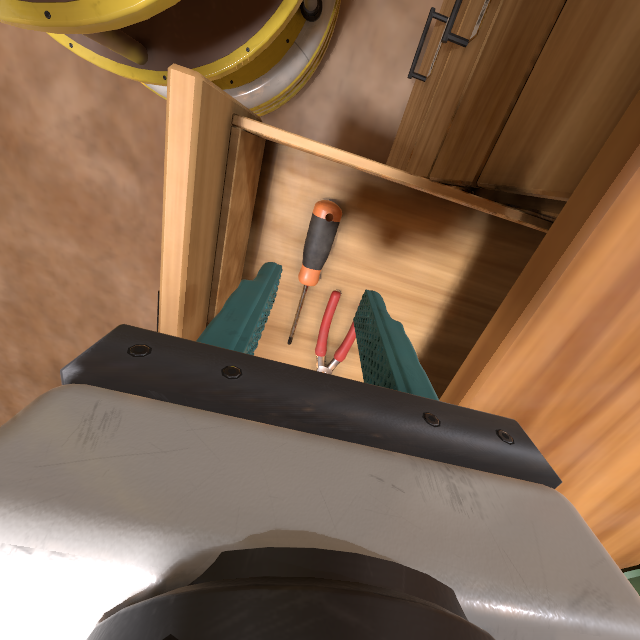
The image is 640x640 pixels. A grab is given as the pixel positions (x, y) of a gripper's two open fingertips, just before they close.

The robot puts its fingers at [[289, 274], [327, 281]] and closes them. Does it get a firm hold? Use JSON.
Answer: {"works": true}

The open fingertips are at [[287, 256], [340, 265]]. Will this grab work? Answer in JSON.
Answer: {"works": true}

